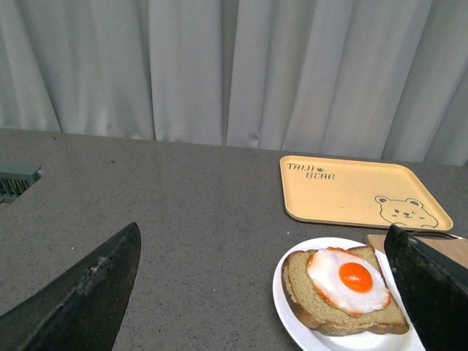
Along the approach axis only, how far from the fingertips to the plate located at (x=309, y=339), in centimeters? 11.3 cm in the pointing direction.
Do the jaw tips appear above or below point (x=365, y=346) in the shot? The jaw tips appear above point (x=365, y=346) in the shot.
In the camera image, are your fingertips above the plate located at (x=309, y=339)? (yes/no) Yes.
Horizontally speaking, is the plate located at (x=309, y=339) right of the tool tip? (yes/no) Yes
